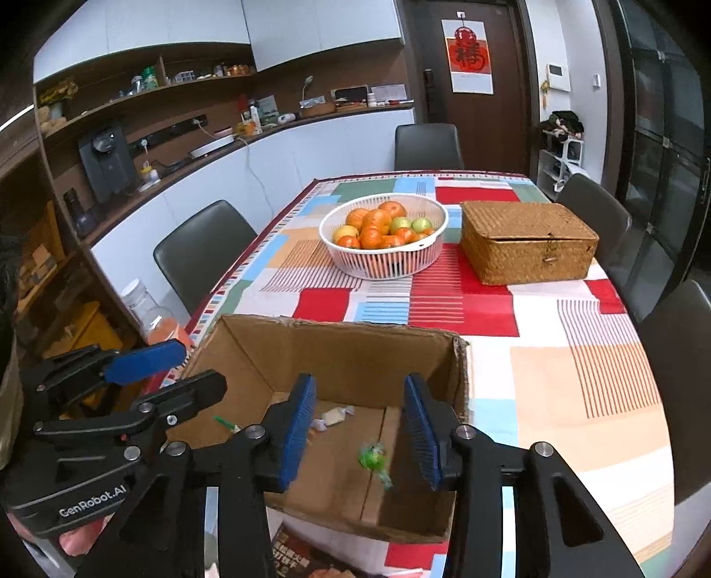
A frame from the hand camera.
does point (248, 217) sit closer to the lens than point (522, 166) does
Options: No | Yes
Yes

does the green sweet @ (373, 458) sit closer to the lens than point (353, 291) does
Options: Yes | No
Yes

does point (365, 194) sit closer to the lens than point (526, 394) does
Options: Yes | No
No

does point (329, 255) sit closer to the lens than point (338, 351) does
Options: Yes | No
No

Compute the norm of the vector from point (329, 255) to point (365, 194).
Options: 37 cm | 80 cm | 8 cm | 17 cm
37 cm

In three-dimensional space, how far apart are point (353, 291) and the green sweet @ (373, 458)?
Options: 29 cm | 53 cm
29 cm

